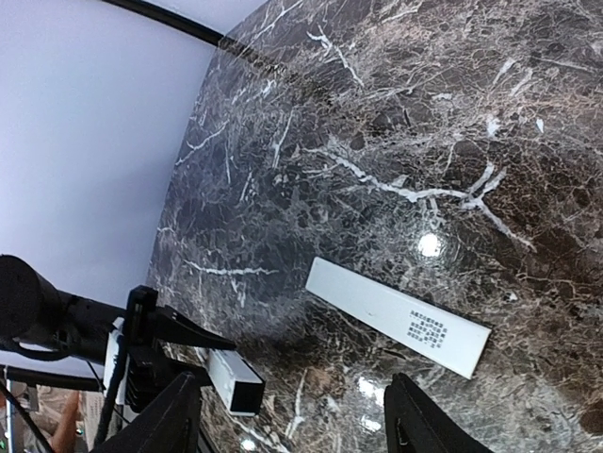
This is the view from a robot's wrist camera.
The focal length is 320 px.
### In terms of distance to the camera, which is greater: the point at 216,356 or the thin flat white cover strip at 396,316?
The point at 216,356

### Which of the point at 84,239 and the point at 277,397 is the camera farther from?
The point at 84,239

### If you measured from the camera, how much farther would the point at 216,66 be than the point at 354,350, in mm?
~462 millimetres

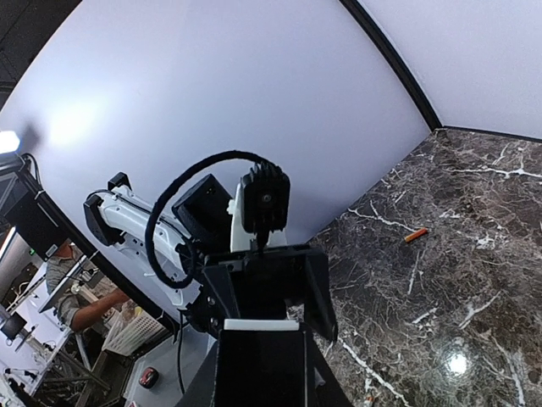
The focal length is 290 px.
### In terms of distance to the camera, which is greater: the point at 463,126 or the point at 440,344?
The point at 463,126

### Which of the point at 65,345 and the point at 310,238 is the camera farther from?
The point at 65,345

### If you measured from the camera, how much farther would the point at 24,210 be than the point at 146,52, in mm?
~113 millimetres

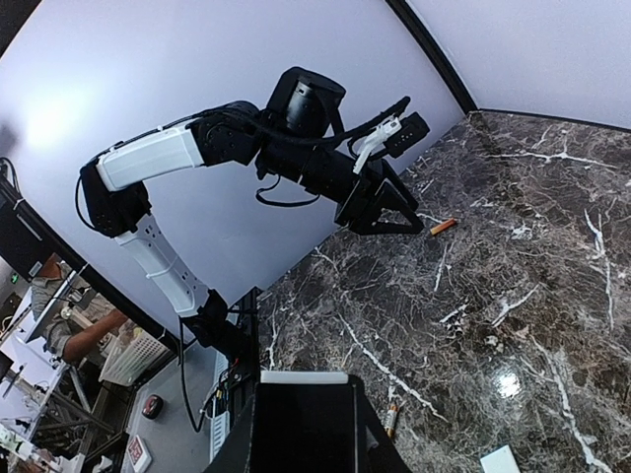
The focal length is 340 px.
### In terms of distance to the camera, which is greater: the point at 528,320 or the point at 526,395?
The point at 528,320

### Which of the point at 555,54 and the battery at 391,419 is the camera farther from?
The point at 555,54

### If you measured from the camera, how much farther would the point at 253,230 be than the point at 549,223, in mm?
~435 millimetres

